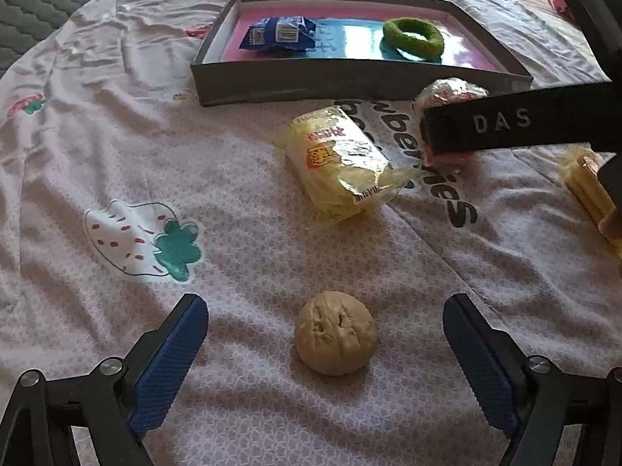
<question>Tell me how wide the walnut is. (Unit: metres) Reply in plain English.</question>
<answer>Side to side, the width of the walnut is about 0.032 meters.</answer>
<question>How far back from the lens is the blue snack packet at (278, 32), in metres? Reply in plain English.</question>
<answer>By my estimate, the blue snack packet at (278, 32) is 0.274 meters from the camera.</answer>
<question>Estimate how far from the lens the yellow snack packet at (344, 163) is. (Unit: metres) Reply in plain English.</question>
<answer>The depth of the yellow snack packet at (344, 163) is 0.162 meters.</answer>
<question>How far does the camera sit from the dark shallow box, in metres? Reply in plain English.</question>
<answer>From the lens, the dark shallow box is about 0.246 meters away.</answer>
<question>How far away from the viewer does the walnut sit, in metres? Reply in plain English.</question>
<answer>By my estimate, the walnut is 0.114 meters from the camera.</answer>
